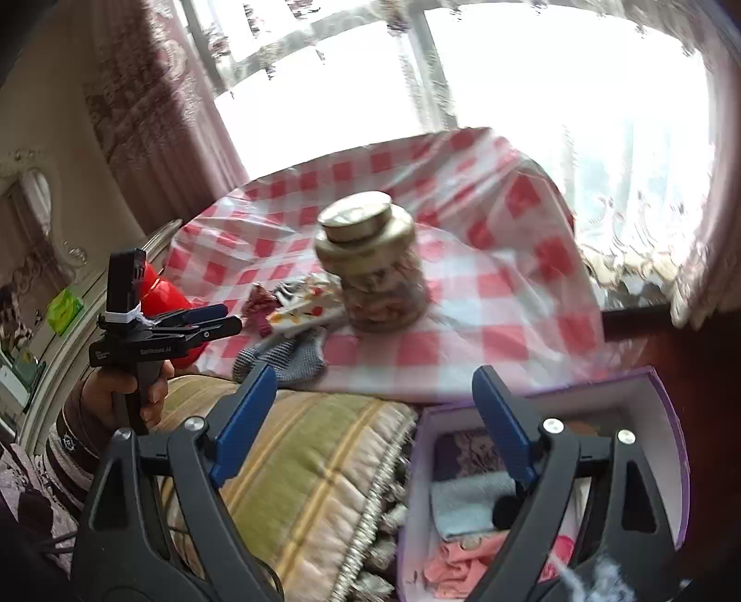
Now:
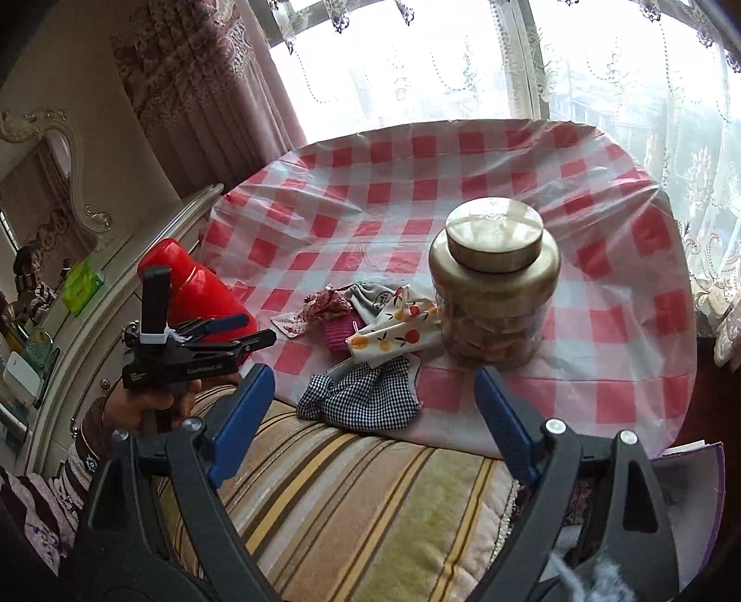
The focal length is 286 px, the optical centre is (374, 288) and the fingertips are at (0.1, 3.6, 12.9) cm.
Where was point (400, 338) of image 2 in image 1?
[308, 313]
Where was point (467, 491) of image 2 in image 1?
[352, 416]
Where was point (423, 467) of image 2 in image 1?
[320, 400]
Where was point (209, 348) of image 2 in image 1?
[169, 331]
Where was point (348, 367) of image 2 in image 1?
[271, 341]
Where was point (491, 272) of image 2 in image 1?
[354, 240]
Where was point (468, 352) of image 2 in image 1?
[358, 315]
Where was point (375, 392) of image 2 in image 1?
[291, 356]
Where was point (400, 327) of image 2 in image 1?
[307, 304]
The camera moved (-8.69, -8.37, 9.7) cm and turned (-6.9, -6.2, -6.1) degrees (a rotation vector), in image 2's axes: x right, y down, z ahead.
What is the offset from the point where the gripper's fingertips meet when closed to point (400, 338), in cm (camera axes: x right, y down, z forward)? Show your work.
In image 1: (308, 313)
Lens distortion: small
With the camera's turn undone = (308, 313) rotated by (6.9, 6.2, 6.1) degrees = (340, 273)
Shift in y = 273 - 338 = -65 px
Pixels from centre = 273 - 288 = -15 px
Depth = (focal length * move down - pixels from centre * move ahead) / shift = (286 * (-8.37) - (-15) * 9.7) / (-65) = (-2393.82 - (-145.5)) / (-65) = -2248.32 / (-65) = 34.6 cm
Right of the camera ≈ 3.2 cm
Down from the camera ≈ 6.2 cm
Offset = (right, down, depth) - fingertips = (3.2, 6.2, 34.6) - (0.1, 3.6, 12.9) = (3.1, 2.6, 21.7) cm
Would the fingertips close on that exact spot? no
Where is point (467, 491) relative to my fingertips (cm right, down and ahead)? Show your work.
In image 1: (352, 416)
Lens distortion: too large to triangulate
Estimated depth ≈ 19.8 cm
Right of the camera ≈ 8.3 cm
Down from the camera ≈ 18.2 cm
Offset = (right, down, depth) - fingertips = (8.3, 18.2, 19.8) - (0.1, 3.6, 12.9) = (8.2, 14.6, 6.9) cm
Would the fingertips close on that exact spot? no
